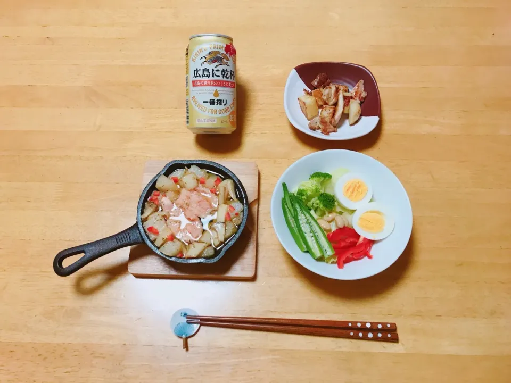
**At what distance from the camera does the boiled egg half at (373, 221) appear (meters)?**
0.506

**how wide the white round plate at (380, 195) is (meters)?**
0.157

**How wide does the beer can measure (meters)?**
0.055

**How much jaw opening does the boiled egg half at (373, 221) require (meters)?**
0.042

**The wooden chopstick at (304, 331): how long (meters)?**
0.233

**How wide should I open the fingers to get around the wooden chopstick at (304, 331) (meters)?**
0.009

